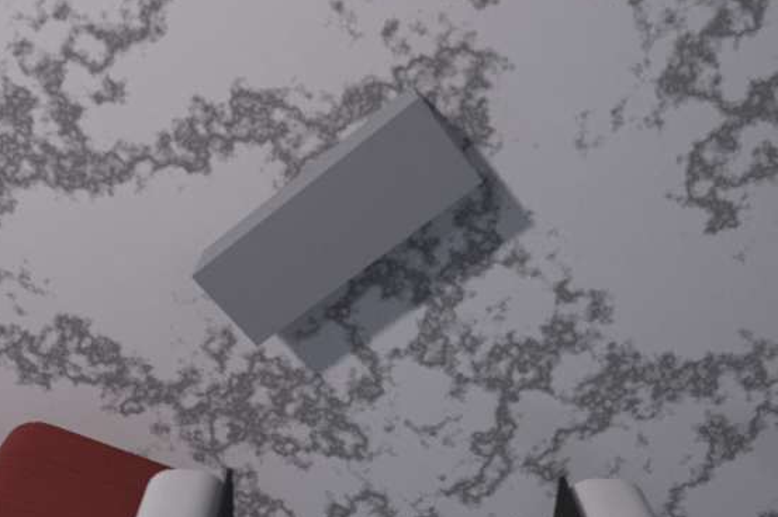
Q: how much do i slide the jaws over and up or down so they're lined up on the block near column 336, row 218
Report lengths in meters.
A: 0.010 left / 0.001 up
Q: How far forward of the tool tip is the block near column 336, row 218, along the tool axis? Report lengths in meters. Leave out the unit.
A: 0.135
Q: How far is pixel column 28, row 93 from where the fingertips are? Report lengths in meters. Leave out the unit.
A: 0.200
